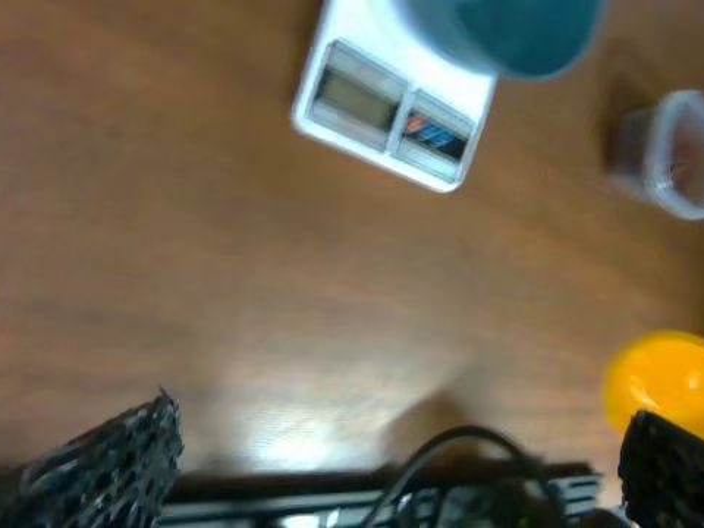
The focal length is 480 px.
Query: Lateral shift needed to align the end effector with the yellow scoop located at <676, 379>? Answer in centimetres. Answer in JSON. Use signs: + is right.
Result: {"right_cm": 13.9}
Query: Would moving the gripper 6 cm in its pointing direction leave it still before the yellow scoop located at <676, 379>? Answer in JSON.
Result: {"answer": true}
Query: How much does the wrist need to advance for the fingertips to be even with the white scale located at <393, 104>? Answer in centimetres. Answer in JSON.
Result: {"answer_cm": 29.8}
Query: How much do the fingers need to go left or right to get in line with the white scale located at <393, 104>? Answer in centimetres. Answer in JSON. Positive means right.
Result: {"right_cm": -1.1}
